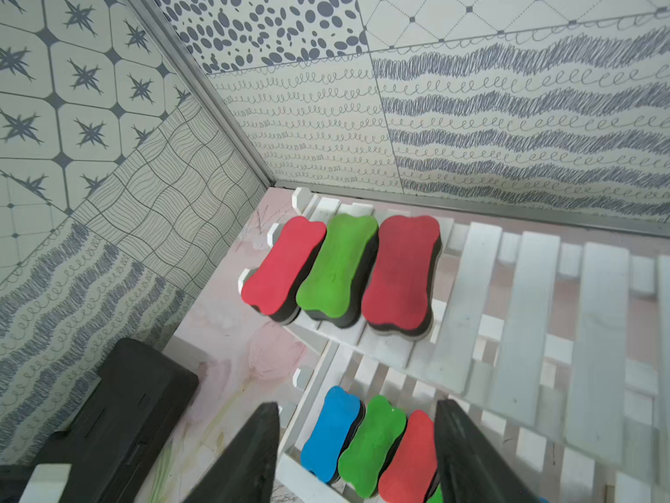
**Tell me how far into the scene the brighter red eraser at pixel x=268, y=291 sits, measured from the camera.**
19.4 cm

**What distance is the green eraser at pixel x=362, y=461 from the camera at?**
25.6 cm

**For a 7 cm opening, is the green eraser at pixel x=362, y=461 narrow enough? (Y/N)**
Y

